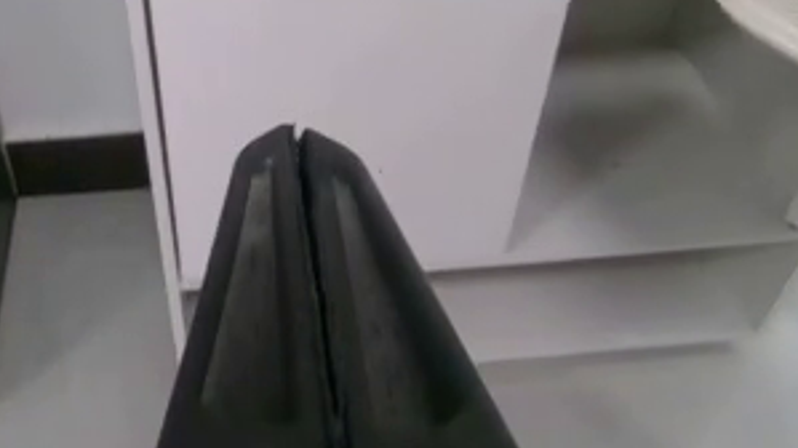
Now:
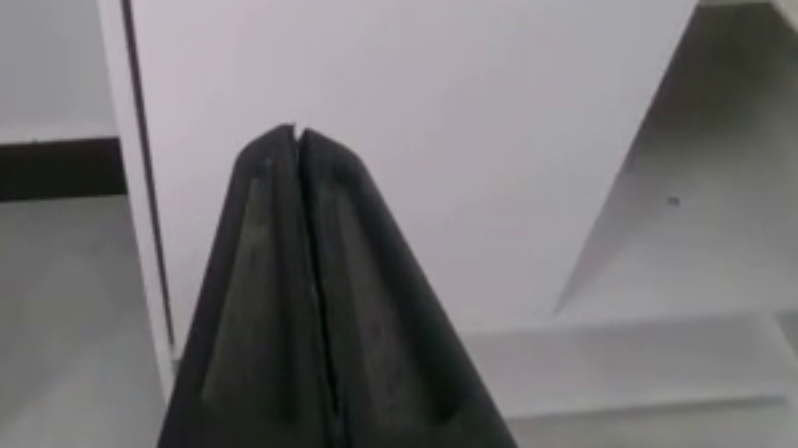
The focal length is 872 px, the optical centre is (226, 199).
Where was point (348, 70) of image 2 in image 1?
[314, 16]
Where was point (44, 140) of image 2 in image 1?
[68, 139]
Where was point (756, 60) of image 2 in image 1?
[685, 50]
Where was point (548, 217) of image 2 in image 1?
[491, 153]
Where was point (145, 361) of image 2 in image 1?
[157, 324]
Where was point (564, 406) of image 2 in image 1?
[529, 350]
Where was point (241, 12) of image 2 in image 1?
out of view
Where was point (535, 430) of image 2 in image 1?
[505, 376]
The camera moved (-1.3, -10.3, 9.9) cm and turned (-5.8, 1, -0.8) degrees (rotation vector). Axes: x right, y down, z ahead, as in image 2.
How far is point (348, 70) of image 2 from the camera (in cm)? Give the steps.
Match in image 1: (314, 16)
Lens distortion: small
With the camera's turn undone = (314, 16) rotated by (5.8, -1, 0.8) degrees = (304, -77)
Shift in y = -77 − 70 = -147 px
Pixels from centre = -77 − 199 = -276 px
Depth = (focal length × move down − pixels from centre × move ahead) ÷ shift = (872 × (-10.3) − (-276) × 9.9) ÷ (-147) = (-8981.6 − (-2732.4)) ÷ (-147) = -6249.2 ÷ (-147) = 42.5 cm
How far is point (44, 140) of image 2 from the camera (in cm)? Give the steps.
Match in image 1: (68, 139)
Lens distortion: small
With the camera's turn undone = (68, 139) rotated by (5.8, -1, 0.8) degrees = (52, 47)
Shift in y = 47 − 140 = -93 px
Pixels from centre = 47 − 199 = -152 px
Depth = (focal length × move down − pixels from centre × move ahead) ÷ shift = (872 × (-10.3) − (-152) × 9.9) ÷ (-93) = (-8981.6 − (-1504.8)) ÷ (-93) = -7476.8 ÷ (-93) = 80.4 cm
